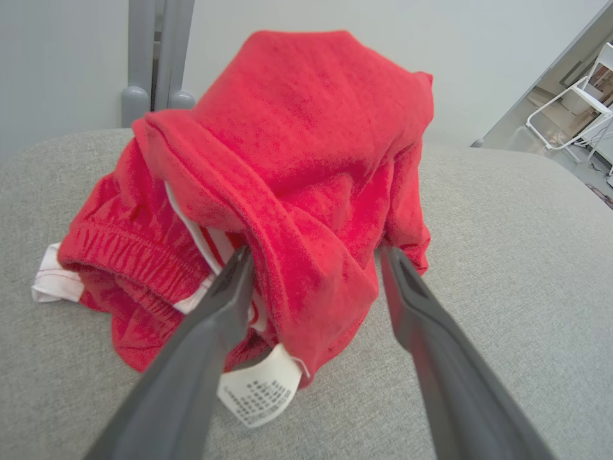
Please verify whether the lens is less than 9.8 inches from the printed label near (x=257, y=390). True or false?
true
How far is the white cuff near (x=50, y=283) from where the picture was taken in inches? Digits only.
6.6
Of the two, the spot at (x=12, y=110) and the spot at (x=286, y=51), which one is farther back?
spot at (x=12, y=110)
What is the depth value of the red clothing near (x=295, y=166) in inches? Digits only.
4.3
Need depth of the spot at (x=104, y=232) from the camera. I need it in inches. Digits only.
5.0
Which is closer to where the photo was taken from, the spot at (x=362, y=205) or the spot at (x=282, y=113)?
spot at (x=282, y=113)
